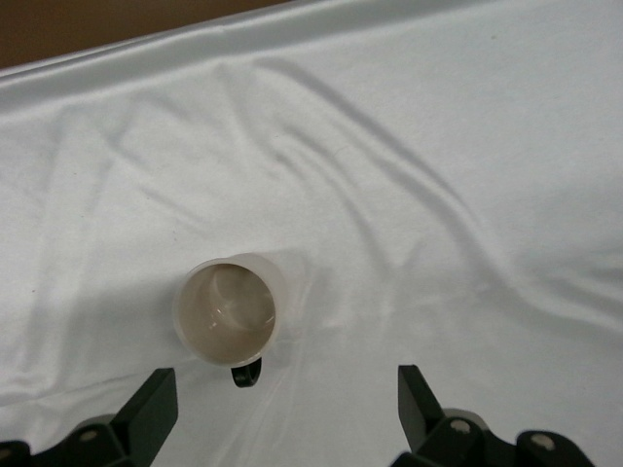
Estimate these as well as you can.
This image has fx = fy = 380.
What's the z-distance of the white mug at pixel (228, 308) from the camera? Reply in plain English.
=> It's 0.402 m away.
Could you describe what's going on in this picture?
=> A white mug with a dark handle sits on a wrinkled white cloth, seen from above. Two black gripper fingers reach in from the bottom corners, and a strip of brown surface shows at the top left.
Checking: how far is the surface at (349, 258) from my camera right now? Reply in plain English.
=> It's roughly 0.394 m from the lens.
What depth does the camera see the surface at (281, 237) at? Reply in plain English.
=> About 0.397 m.
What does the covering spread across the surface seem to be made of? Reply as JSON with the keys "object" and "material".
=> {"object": "white covering", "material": "fabric"}
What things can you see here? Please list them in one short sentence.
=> I can see a mug, a white cloth, two black gripper fingers and a bit of brown surface.
